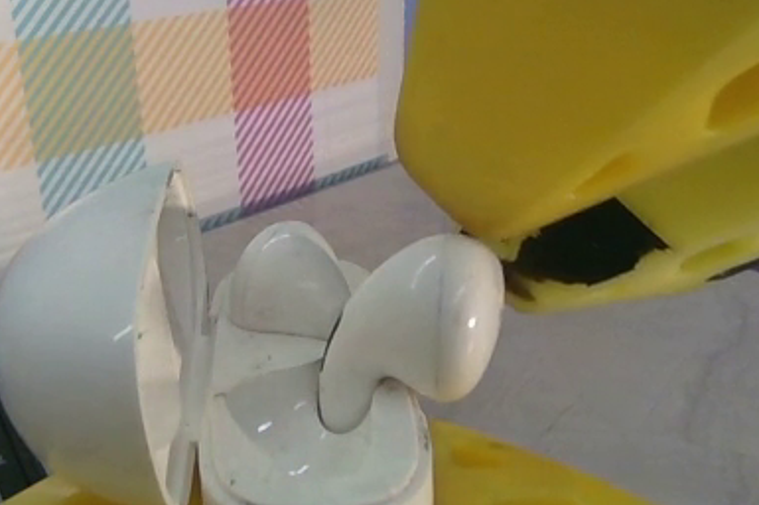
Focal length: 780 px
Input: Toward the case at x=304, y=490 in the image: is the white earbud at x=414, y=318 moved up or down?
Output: down
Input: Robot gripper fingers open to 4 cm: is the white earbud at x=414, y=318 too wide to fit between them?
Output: no
